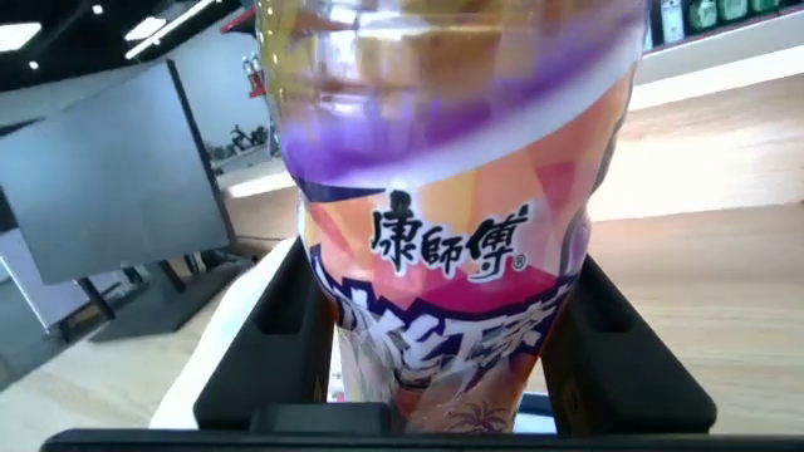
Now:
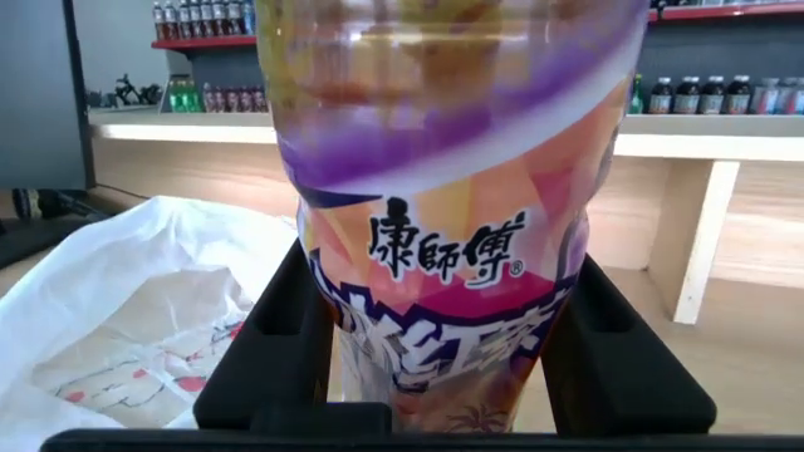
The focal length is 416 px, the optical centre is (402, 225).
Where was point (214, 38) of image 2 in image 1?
hidden
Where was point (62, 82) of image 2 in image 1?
[194, 162]
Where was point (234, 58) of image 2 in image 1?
hidden
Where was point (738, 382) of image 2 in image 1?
out of view
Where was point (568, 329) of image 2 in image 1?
on the gripper
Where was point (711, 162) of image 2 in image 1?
out of view
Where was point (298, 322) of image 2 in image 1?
on the gripper
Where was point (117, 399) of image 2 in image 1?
hidden
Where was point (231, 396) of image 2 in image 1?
on the gripper
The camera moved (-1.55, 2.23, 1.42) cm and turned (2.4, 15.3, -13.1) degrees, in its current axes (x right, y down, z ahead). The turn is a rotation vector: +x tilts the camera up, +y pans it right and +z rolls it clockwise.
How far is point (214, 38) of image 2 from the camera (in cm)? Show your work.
Same point in image 1: hidden, so can't triangulate
Depth ≈ 201.1 cm
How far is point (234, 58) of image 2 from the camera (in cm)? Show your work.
Same point in image 1: hidden, so can't triangulate
Depth ≈ 211.2 cm
